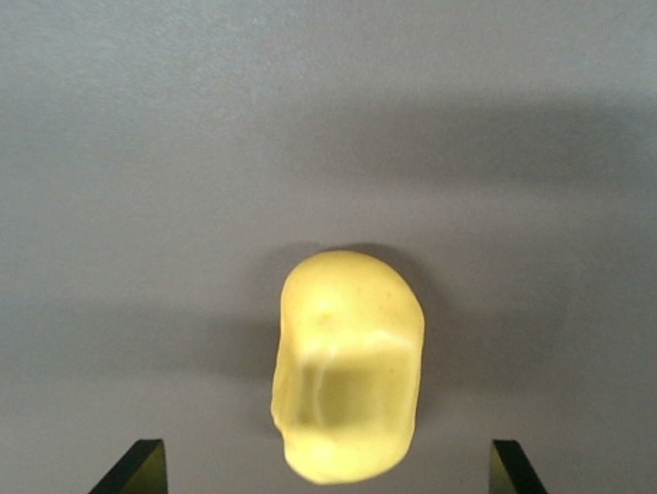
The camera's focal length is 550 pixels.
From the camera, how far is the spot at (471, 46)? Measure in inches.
7in
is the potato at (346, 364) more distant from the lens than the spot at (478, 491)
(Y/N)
N
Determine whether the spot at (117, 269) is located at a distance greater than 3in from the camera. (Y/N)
Y
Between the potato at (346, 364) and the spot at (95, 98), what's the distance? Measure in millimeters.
124mm
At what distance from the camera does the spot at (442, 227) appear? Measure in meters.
0.20m
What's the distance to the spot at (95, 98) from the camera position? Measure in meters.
0.19m
